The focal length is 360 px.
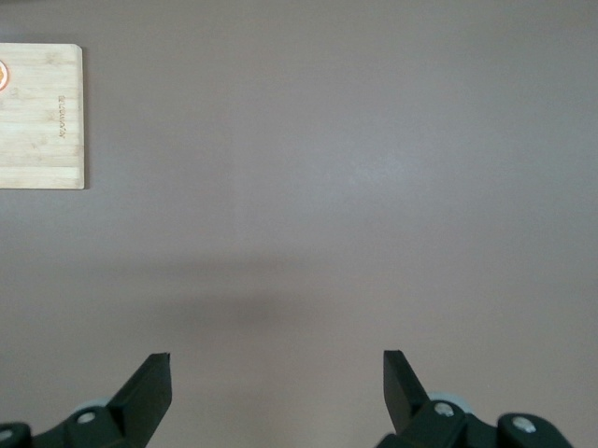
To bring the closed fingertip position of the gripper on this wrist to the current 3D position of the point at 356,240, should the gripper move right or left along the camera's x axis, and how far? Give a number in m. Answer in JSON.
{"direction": "right", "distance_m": 0.104}

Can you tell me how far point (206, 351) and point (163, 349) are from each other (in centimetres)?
7.5

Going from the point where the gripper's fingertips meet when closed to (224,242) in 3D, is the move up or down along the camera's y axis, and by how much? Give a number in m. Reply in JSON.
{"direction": "up", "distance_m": 0.031}

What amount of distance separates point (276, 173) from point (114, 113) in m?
0.29

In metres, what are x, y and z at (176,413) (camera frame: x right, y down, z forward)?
(-0.223, 0.335, 0.640)

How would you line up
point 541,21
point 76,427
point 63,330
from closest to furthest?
point 76,427 → point 541,21 → point 63,330

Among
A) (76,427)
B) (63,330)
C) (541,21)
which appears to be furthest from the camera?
(63,330)

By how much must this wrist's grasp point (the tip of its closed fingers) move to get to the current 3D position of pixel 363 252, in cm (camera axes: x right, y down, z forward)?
(11.7, -1.4, 45.3)

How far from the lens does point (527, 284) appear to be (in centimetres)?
61.4

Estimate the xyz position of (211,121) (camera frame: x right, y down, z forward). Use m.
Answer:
(-0.152, -0.176, 0.610)

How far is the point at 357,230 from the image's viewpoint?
61.6cm

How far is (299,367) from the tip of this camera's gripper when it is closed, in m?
0.50

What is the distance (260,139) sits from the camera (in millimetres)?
610

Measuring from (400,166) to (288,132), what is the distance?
19.7cm

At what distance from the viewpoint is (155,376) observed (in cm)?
13.5

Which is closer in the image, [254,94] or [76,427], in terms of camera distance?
[76,427]

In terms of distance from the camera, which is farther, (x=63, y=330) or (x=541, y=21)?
(x=63, y=330)

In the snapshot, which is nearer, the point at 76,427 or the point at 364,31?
the point at 76,427

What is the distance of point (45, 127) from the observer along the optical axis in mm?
602

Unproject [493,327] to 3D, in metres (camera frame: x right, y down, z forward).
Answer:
(0.332, 0.176, 0.619)

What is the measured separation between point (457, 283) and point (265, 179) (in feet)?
1.22

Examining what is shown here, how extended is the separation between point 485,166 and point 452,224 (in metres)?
0.11

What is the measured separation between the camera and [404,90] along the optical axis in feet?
1.97

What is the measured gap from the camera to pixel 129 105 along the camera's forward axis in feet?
2.01

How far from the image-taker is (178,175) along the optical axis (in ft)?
2.02

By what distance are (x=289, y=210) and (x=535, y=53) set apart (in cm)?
48.5

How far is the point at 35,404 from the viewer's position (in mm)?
644
